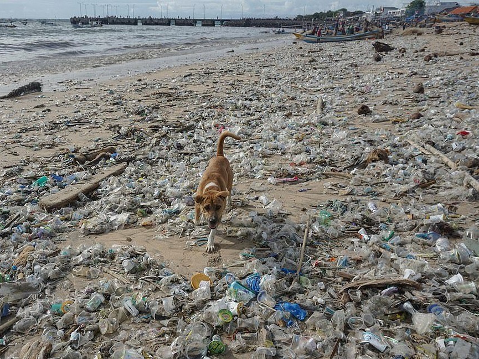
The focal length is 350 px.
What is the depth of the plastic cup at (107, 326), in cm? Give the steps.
Endpoints: (98, 326), (119, 326)
Real span ≈ 17.2 cm
Apparent span = 119 − 98 = 21 px
Distance = focal length × real span ÷ apparent span = 350 × 17.2 ÷ 21 = 286.7 cm
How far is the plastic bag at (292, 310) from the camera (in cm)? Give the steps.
Endpoints: (277, 302), (307, 316)
Real span ≈ 27.9 cm
Apparent span = √((307 − 277)² + (316 − 302)²) = 33 px
Distance = focal length × real span ÷ apparent span = 350 × 27.9 ÷ 33 = 295.9 cm
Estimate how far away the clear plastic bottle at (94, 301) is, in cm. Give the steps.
Endpoints: (101, 293), (88, 311)
Real span ≈ 20.1 cm
Apparent span = √((101 − 88)² + (311 − 293)²) = 22 px
Distance = focal length × real span ÷ apparent span = 350 × 20.1 ÷ 22 = 319.8 cm
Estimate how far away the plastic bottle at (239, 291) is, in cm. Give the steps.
Endpoints: (228, 285), (249, 301)
Real span ≈ 24.4 cm
Apparent span = √((249 − 228)² + (301 − 285)²) = 26 px
Distance = focal length × real span ÷ apparent span = 350 × 24.4 ÷ 26 = 328.5 cm
